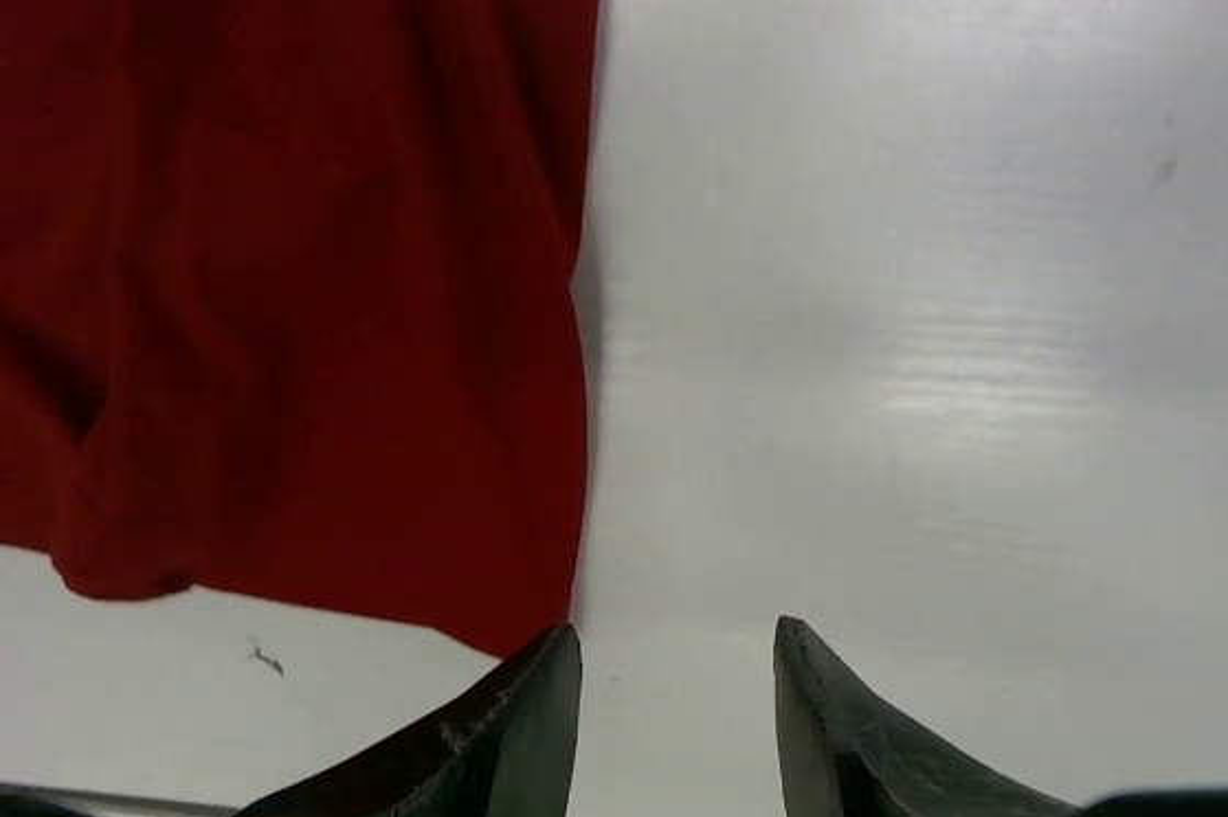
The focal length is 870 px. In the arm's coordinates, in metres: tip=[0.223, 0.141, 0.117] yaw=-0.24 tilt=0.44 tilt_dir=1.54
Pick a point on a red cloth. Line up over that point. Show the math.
Red cloth: at (295, 381)
Spot straight below the gripper: (722, 450)
Gap right in the picture ≈ -0.110 m
Gap up in the picture ≈ 0.021 m
Picture right, in the arm's axes = (cos(yaw), sin(yaw)) = (cos(-0.24), sin(-0.24)) = (0.971, -0.238)
Picture up, in the arm's axes = (-sin(yaw), cos(yaw)) = (0.238, 0.971)
Move = gap right × picture right + gap up × picture up = -0.110 × (0.971, -0.238) + 0.021 × (0.238, 0.971) = (-0.102, 0.047) m
Goal = tip + move = (0.223, 0.141) + (-0.102, 0.047) = (0.121, 0.188) m
Distance to move = √((-0.102)² + 0.047²) = 0.112 m
Lined up before moving (within 0.02 m)? 0.112 ≥ 0.02, so no
